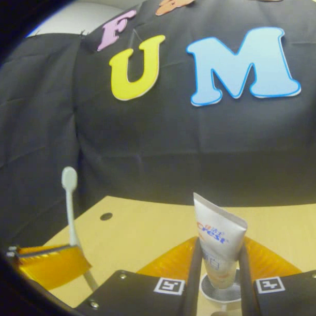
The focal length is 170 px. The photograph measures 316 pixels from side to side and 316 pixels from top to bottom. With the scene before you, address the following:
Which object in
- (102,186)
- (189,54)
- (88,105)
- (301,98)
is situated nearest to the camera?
(301,98)

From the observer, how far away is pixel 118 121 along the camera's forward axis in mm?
731

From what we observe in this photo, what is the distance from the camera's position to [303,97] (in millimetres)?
293

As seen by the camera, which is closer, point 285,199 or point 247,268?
point 247,268

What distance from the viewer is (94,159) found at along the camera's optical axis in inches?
35.88

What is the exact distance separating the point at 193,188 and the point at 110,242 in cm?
36.9

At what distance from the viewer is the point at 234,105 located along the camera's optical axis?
438mm

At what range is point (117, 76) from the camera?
0.677 m

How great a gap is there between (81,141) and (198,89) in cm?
77.1

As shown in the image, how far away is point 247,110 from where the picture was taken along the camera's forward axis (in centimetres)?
41.5

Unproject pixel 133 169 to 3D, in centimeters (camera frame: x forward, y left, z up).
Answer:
(75.3, 11.6, -5.6)

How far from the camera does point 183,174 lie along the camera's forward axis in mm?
605

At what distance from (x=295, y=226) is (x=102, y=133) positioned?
88.6 centimetres

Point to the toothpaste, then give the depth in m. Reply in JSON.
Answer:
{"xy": [219, 242], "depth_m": 0.101}

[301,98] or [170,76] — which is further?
[170,76]

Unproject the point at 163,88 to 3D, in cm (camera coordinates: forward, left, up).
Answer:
(57.0, -0.2, 28.7)

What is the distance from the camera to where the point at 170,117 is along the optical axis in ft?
1.901

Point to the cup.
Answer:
(220, 294)

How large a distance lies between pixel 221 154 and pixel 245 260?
45.3cm
